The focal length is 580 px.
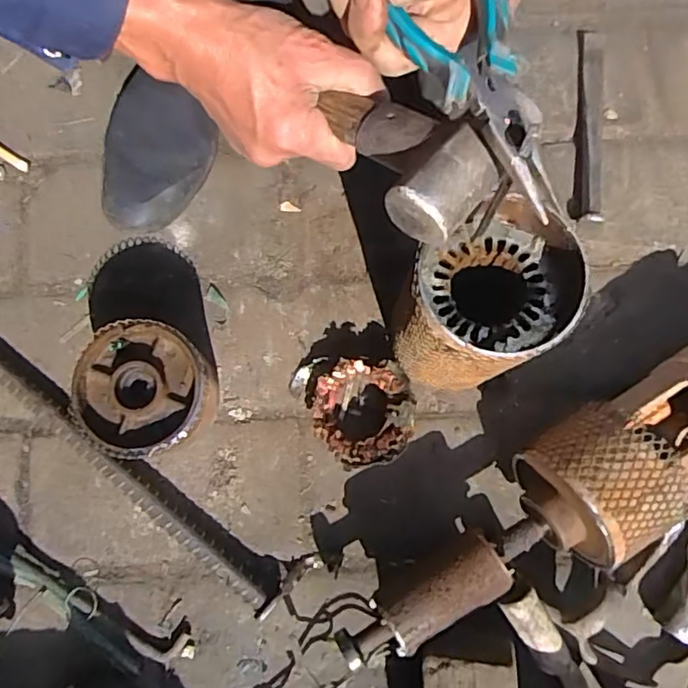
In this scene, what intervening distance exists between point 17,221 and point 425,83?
0.394 metres

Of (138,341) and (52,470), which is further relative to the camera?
(52,470)

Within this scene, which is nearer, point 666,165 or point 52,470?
point 52,470

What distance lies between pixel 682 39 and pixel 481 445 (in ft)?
1.517

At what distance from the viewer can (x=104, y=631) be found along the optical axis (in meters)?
0.462

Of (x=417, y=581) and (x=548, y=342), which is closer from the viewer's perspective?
(x=548, y=342)

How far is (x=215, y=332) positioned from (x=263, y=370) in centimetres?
5.5

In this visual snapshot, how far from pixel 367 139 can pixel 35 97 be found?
394mm

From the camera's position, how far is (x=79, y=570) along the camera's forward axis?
0.477 metres

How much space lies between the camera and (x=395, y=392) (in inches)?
18.96

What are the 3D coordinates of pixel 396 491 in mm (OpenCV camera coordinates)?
(44, 127, 501)

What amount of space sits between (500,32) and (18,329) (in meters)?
0.452

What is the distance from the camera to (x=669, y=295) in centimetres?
55.7

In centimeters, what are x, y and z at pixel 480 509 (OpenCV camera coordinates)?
(11.5, 14.1, 50.4)

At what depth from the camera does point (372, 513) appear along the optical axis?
498 mm

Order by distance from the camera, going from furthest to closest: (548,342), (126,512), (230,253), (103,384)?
(230,253), (126,512), (103,384), (548,342)

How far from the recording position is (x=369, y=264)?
53.9 cm

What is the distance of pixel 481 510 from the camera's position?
1.653ft

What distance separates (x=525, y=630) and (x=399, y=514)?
12.5cm

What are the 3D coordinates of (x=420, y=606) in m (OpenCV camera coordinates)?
(0.053, 0.184, 0.410)

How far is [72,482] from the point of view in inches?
19.30

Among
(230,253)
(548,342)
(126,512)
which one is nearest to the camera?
(548,342)

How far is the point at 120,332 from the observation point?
432 mm
